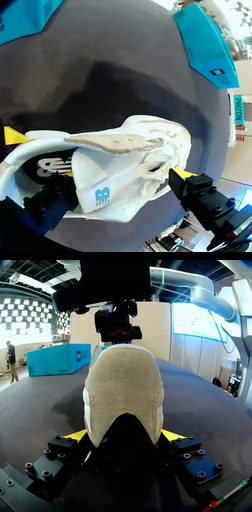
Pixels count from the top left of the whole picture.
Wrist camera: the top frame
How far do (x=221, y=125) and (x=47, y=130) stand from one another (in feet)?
2.412

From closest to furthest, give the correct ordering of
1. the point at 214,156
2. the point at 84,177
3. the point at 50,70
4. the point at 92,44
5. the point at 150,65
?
the point at 84,177, the point at 50,70, the point at 92,44, the point at 150,65, the point at 214,156

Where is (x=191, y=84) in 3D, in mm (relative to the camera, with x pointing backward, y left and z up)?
(-281, -202, 131)

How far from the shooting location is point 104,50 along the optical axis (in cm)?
16.3

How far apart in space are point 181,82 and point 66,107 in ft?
0.907

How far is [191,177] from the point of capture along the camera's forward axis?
7.2cm

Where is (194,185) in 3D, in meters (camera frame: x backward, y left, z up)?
(-0.060, -0.049, -0.043)

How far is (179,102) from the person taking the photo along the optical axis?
0.252m

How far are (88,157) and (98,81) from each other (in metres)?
0.132

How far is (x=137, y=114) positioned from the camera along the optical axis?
199mm

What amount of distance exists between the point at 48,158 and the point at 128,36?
259mm

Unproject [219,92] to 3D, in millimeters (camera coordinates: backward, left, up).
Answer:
(-429, -513, 191)

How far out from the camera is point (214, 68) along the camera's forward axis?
24.4 centimetres

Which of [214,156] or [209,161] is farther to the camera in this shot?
[214,156]

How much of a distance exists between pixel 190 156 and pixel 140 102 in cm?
24.1

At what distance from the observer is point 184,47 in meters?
0.270

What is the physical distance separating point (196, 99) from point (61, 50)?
37.9 centimetres

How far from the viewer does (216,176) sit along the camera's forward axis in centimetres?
49.0

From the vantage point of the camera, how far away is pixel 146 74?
20.4 centimetres

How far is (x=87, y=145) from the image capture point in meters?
0.064

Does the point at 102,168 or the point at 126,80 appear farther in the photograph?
the point at 126,80

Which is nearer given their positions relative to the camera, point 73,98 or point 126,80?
point 73,98

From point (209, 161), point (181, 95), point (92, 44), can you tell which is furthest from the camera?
point (209, 161)
